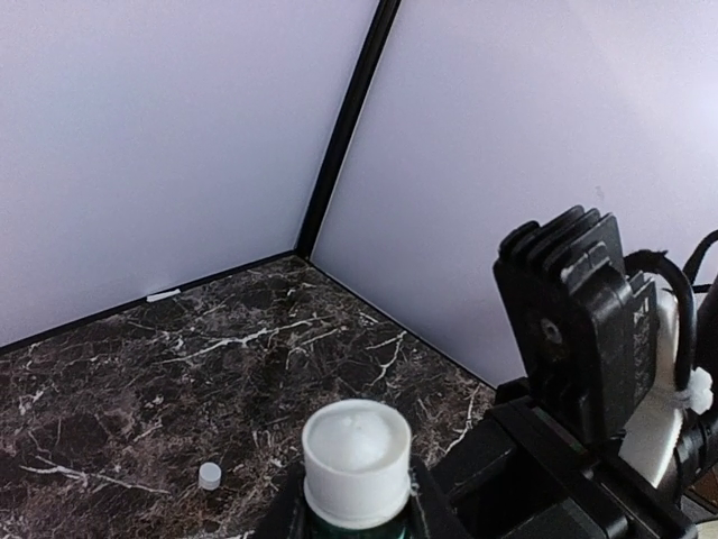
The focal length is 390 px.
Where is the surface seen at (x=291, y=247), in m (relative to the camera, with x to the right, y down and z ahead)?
(-0.135, -0.054, 0.883)

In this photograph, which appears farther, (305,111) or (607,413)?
(305,111)

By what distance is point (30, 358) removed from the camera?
373mm

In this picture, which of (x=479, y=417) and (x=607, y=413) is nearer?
(x=607, y=413)

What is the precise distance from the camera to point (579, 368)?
2.82 inches

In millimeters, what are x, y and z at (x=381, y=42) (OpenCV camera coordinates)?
(65, -458, 679)

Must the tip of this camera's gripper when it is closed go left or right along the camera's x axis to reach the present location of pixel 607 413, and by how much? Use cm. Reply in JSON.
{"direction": "right", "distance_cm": 5.6}

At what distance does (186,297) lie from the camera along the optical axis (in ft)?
1.969

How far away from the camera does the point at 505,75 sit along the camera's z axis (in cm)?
57.7

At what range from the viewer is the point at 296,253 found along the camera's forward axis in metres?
0.897

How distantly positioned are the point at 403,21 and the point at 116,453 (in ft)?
2.757

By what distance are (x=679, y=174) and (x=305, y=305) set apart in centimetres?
69.3

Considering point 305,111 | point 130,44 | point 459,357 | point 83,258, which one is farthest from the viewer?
point 459,357

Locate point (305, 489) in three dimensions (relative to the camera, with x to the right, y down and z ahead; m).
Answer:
(-0.009, 0.046, 0.073)

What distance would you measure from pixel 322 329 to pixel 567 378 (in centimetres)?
58.7

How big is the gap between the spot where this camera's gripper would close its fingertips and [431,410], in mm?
515

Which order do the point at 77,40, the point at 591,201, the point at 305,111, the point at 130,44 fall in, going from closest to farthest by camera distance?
1. the point at 77,40
2. the point at 130,44
3. the point at 591,201
4. the point at 305,111

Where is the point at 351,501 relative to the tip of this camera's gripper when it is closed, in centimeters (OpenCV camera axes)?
(-0.2, -1.0, -2.7)

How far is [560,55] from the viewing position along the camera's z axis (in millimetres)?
512

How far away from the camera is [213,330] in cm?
55.6

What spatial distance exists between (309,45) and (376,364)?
1.814ft

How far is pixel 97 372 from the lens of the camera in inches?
16.09

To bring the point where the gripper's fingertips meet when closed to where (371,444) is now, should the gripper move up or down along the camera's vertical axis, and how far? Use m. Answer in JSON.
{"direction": "up", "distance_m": 0.021}

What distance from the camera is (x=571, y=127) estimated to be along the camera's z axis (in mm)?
538

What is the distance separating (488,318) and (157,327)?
583 mm

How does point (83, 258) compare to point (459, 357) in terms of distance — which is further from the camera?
point (459, 357)

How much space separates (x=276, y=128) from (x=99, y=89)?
33.4 centimetres
